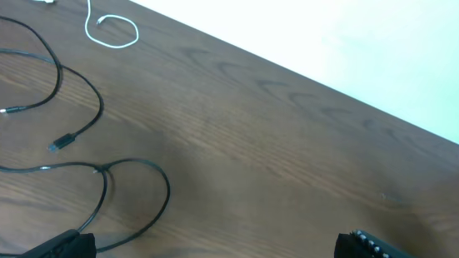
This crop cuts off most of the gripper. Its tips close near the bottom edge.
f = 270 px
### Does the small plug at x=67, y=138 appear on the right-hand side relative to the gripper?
No.

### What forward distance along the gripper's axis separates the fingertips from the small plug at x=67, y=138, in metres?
The small plug at x=67, y=138: 0.340 m.

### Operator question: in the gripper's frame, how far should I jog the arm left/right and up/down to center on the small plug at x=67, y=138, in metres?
Move 0.248 m left and 0.108 m down.

